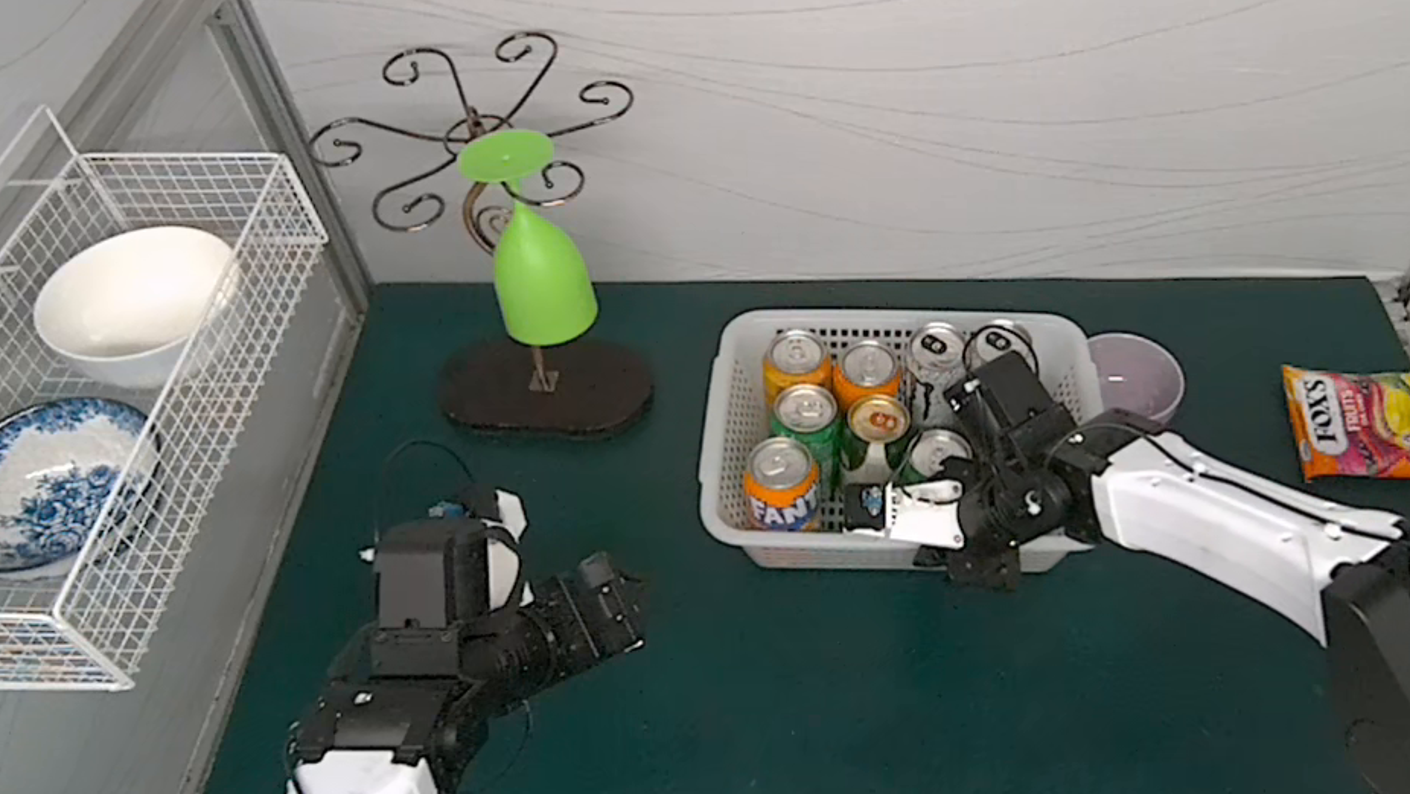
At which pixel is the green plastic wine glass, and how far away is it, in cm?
(545, 297), 95.5 cm
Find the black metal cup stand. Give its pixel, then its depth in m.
(556, 389), 1.138 m
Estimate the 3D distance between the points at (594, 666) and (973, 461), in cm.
29.5
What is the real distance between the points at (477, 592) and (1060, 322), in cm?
62.9
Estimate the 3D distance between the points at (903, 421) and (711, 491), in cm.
17.9
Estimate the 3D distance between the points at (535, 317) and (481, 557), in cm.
35.0
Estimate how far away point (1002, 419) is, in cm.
76.5
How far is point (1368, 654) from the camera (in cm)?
50.8
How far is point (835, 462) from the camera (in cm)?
101.0
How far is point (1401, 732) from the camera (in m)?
0.513
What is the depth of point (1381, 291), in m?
1.281
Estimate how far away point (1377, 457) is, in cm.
108.0
